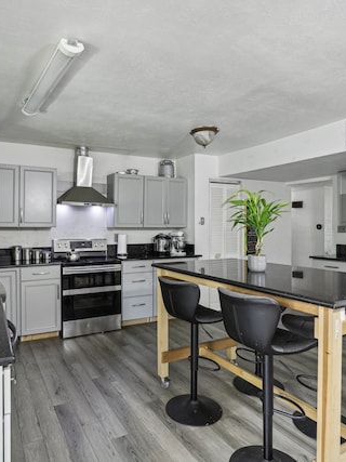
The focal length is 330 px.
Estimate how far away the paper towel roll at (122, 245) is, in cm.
488.3
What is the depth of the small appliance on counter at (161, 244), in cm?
513.7
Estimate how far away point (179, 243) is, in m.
5.000
